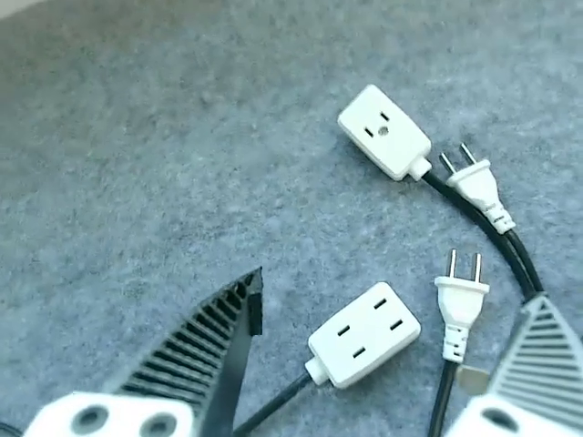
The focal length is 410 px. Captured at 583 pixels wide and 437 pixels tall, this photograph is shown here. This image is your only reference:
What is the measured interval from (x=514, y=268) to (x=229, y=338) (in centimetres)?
14.9

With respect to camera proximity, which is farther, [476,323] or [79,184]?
[79,184]

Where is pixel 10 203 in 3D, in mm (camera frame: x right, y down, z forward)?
(-192, -11, 281)

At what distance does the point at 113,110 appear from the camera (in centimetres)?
28.2

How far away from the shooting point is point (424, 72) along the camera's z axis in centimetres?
23.1

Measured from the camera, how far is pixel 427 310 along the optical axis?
0.194 meters

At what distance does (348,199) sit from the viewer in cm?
22.0

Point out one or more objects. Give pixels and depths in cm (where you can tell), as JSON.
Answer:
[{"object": "white socket block", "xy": [364, 333]}, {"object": "loose two-prong plug", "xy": [459, 301], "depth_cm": 19.1}]

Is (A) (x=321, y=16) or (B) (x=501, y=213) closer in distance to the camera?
(B) (x=501, y=213)

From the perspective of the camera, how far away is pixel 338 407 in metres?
0.192

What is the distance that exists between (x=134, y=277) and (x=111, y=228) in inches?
1.45

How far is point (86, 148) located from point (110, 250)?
7.8 cm

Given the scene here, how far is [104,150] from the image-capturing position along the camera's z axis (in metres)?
0.274

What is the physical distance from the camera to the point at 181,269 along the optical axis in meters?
0.233

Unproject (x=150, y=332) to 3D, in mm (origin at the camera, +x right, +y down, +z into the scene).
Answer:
(-77, 62, 226)

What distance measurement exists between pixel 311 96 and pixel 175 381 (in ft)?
0.643

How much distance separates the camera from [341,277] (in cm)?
20.9

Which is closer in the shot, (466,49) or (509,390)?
(509,390)
